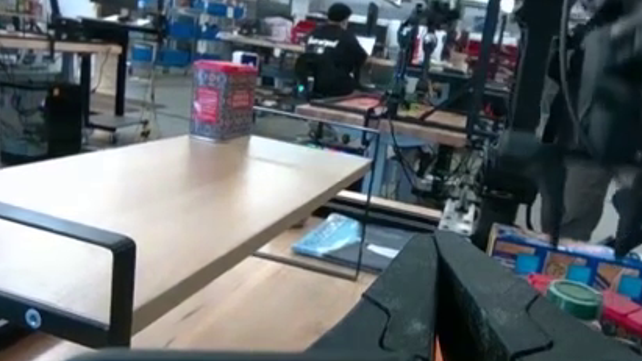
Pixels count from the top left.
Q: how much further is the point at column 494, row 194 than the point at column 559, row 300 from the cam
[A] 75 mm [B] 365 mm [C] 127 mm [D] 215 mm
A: B
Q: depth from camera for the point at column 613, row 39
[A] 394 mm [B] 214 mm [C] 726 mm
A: A
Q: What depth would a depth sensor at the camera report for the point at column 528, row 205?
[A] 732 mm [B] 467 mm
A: A
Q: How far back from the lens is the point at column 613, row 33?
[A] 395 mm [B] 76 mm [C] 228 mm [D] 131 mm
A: A
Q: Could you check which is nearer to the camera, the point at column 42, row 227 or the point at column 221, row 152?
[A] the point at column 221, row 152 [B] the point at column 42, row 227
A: B
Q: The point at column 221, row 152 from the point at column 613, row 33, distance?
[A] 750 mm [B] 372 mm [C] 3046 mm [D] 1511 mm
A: B
